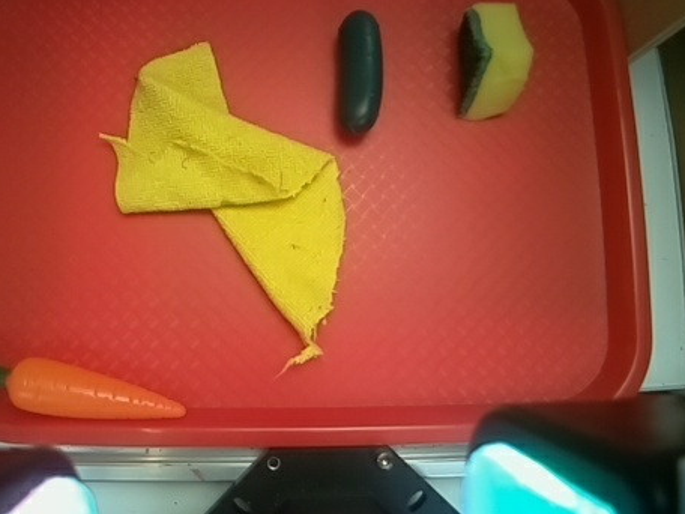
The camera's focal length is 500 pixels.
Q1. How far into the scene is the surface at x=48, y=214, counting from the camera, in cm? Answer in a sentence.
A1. The depth of the surface at x=48, y=214 is 27.9 cm.

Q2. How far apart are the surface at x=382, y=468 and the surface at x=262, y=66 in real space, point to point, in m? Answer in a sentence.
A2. The estimated distance from the surface at x=262, y=66 to the surface at x=382, y=468 is 0.246 m.

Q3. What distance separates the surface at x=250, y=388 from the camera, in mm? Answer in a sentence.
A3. Seen from the camera, the surface at x=250, y=388 lies at a depth of 282 mm.

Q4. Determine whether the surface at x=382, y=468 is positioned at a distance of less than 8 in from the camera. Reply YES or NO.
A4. NO

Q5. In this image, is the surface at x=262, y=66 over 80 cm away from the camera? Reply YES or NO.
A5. NO

